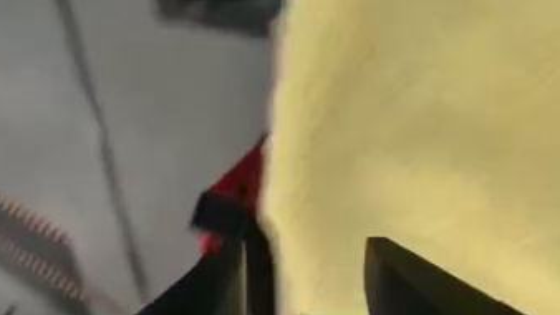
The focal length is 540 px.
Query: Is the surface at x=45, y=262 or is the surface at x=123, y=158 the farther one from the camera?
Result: The surface at x=45, y=262.
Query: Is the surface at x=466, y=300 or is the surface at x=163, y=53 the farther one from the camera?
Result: The surface at x=163, y=53.
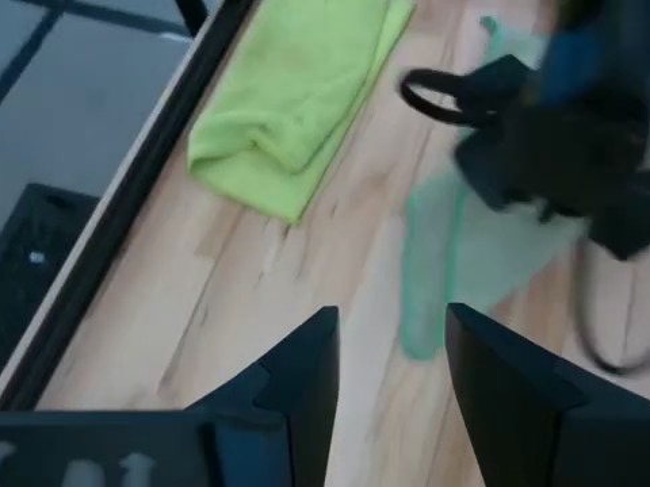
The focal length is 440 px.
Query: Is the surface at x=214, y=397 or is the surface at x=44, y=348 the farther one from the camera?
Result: The surface at x=44, y=348.
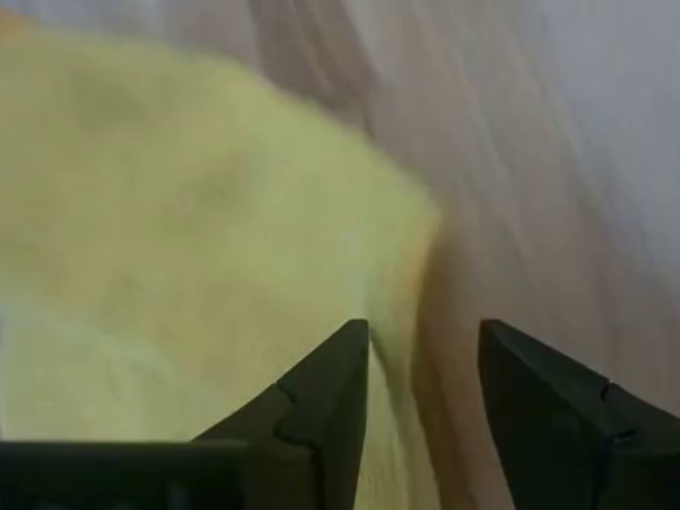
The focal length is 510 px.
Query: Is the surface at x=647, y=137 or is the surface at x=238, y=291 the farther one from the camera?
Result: The surface at x=238, y=291.
